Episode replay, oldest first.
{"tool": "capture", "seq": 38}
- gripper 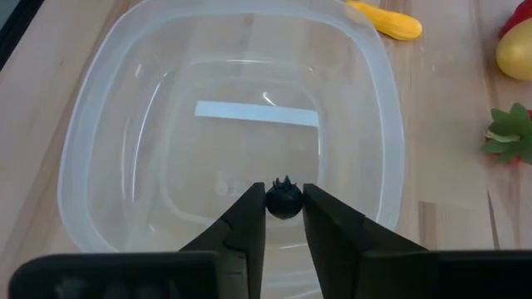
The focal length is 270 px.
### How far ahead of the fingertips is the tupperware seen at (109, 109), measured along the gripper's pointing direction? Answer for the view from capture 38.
0.099 m

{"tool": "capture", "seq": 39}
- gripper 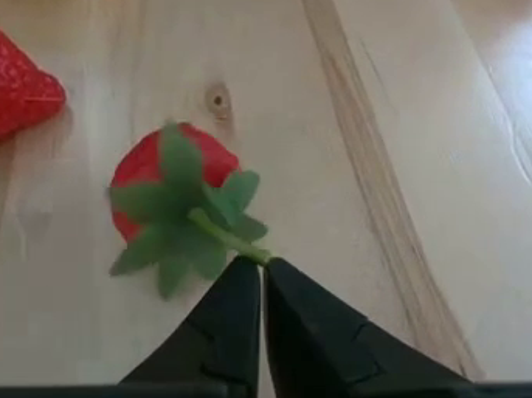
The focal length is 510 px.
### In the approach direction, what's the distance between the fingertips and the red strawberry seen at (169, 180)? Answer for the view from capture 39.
0.013 m

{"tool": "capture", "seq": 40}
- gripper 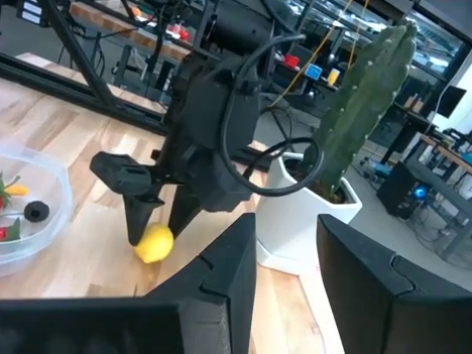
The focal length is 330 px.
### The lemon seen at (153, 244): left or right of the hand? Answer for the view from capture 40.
left

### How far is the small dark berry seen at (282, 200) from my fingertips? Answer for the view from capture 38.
0.006 m

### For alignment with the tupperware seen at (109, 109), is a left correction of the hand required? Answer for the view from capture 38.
yes

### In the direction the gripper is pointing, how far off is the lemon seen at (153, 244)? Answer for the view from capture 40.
0.215 m

